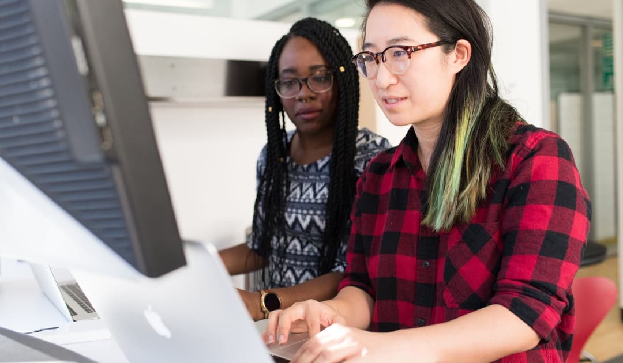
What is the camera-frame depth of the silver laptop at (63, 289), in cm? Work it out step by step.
Opposite edges: (29, 264), (97, 317)
Physical span parallel to the image plane ~ 15.4 cm
Span in the image = sqrt((97 - 29)**2 + (317 - 264)**2) = 86 px
Focal length ~ 560 px
Distance from the camera = focal length * physical span / span in the image = 560 * 15.4 / 86 = 100.3 cm
